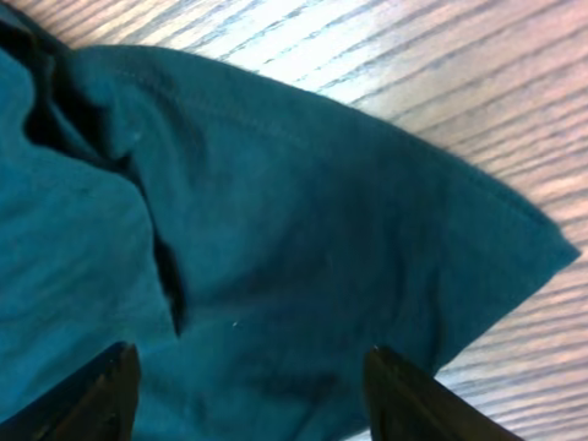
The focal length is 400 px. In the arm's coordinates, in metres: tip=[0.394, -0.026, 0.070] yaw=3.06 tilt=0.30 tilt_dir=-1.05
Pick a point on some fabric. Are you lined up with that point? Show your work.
Fabric: pixel (120, 194)
Going straight down, the gripper lands at: (280, 266)
Gap right in the image ~ -0.072 m
Gap up in the image ~ 0.029 m
Image right, in the arm's axes = (cos(yaw), sin(yaw)) = (cos(3.06), sin(3.06)) = (-0.997, 0.082)
Image up, in the arm's axes = (-sin(yaw), cos(yaw)) = (-0.082, -0.997)
Move = gap right * image right + gap up * image up = -0.072 * (-0.997, 0.082) + 0.029 * (-0.082, -0.997) = (0.069, -0.035) m
Goal = tip + move = (0.394, -0.026) + (0.069, -0.035) = (0.463, -0.061) m
Length of the move = sqrt(0.069**2 + (-0.035)**2) = 0.077 m
Lined up (within 0.02 m)? 0.077 >= 0.02, so no
